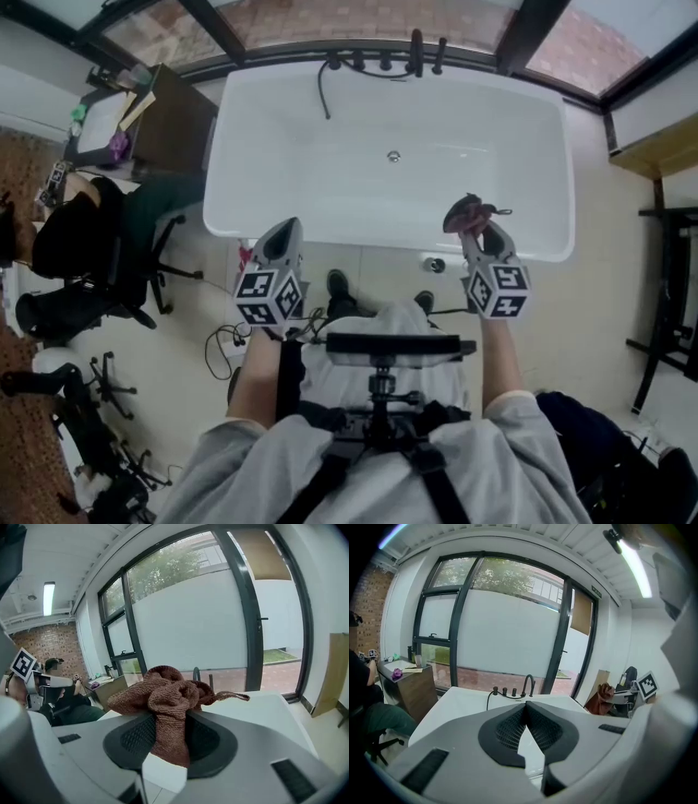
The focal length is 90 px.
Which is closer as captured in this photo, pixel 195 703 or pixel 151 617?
pixel 195 703

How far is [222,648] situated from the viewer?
104.0cm

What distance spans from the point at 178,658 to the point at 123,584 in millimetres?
1556

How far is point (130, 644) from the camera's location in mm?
1540

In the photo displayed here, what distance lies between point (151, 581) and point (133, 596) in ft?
1.30

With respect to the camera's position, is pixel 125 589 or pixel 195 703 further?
pixel 125 589

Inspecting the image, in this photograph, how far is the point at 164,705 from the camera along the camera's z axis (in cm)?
8.7

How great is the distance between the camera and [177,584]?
98.1cm

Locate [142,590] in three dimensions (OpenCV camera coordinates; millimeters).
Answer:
(-479, -1106, 1172)

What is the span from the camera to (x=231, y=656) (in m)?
1.02

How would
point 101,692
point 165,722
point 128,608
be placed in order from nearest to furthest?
point 165,722
point 101,692
point 128,608

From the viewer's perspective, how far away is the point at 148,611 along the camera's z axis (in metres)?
1.24

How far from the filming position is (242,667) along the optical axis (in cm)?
100.2

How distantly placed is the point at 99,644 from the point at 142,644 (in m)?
1.06

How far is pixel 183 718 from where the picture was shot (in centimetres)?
8.6

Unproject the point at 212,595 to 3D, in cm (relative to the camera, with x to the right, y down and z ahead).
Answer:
(43.3, -76.9, 88.9)

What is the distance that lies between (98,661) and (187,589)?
2.02 metres

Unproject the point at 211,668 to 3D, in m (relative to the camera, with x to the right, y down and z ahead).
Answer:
(0.472, 0.057, 1.165)

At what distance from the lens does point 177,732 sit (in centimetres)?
8.4

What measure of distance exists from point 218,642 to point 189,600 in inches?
23.73

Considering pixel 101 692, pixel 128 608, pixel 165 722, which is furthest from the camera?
pixel 128 608

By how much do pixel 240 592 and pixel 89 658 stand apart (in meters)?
3.05
